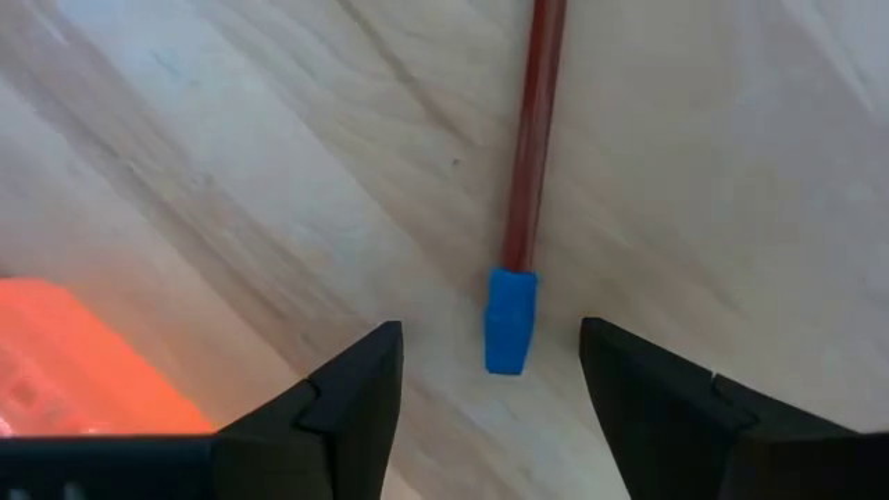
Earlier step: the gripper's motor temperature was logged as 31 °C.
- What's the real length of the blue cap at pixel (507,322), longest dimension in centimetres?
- 2.6 centimeters
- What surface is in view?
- A pale, wood-grained surface
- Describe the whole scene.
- A slim red-brown stick with a blue end lies on a pale, wood-grained surface. Two black gripper fingers are open on either side of the blue end. Part of a bright orange object shows at the left edge.
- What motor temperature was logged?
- The logged motor temperature was 31 °C.
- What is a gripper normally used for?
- It is used to grasp and hold objects so they can be moved.
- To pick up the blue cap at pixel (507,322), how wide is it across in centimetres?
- 1.2 centimeters
